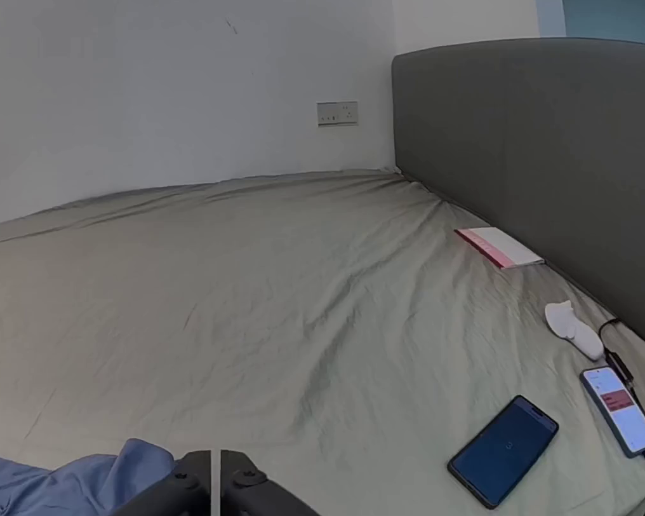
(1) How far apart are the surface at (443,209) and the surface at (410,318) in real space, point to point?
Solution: roughly 624 mm
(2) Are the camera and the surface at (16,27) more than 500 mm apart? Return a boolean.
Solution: True
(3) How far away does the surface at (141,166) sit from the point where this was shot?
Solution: Close to 1356 mm.
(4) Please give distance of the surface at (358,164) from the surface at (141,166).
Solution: That's roughly 931 mm.
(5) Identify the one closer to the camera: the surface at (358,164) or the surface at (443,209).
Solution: The surface at (443,209) is closest.
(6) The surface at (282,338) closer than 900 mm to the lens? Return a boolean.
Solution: True
